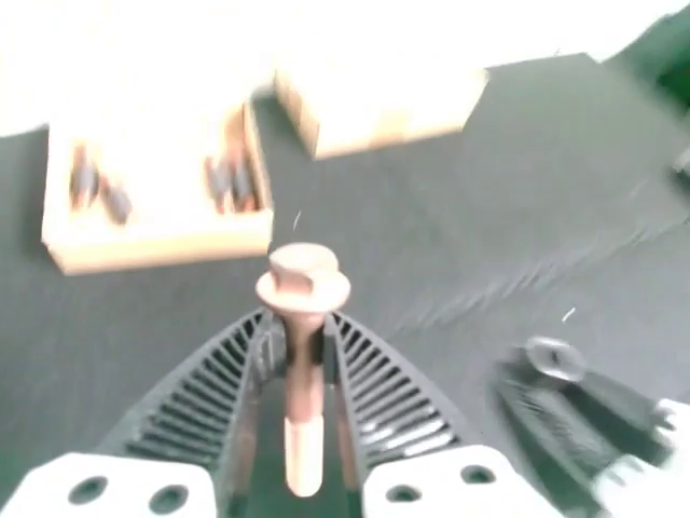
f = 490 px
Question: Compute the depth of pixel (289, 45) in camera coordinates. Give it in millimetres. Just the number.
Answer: 479

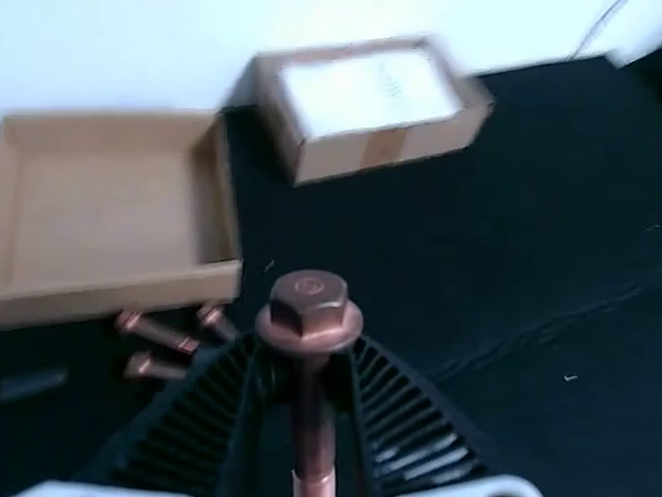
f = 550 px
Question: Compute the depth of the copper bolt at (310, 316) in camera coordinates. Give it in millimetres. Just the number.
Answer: 111

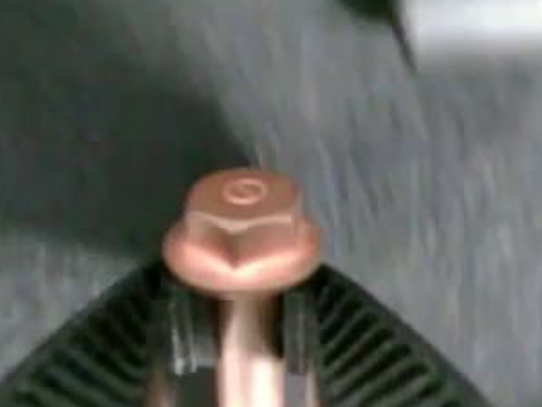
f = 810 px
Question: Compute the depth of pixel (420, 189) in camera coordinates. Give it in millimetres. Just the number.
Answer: 124

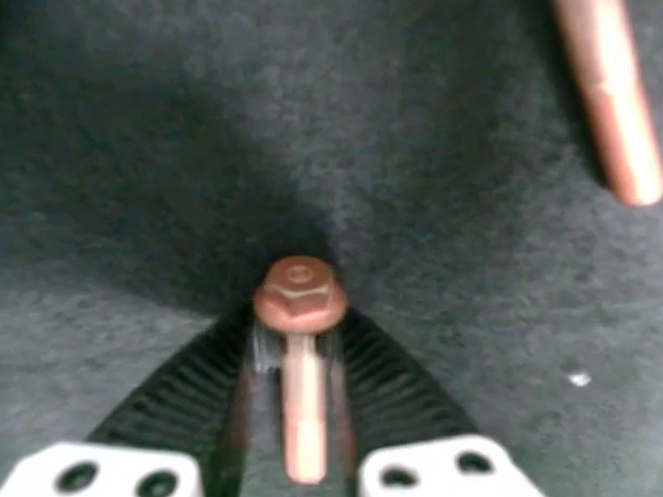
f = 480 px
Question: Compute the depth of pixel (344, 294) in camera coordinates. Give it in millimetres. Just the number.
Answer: 116

